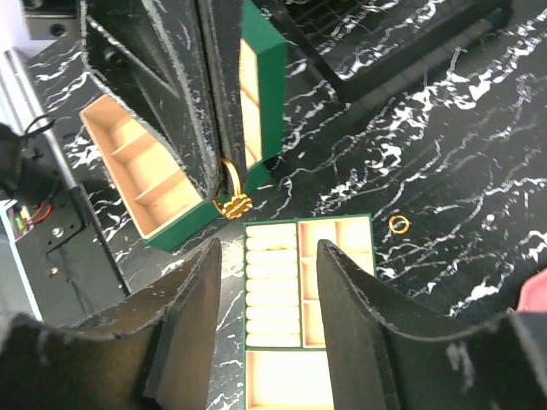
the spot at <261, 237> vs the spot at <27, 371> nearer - the spot at <27, 371>
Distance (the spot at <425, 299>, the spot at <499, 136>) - 0.22 m
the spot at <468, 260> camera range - 0.44 m
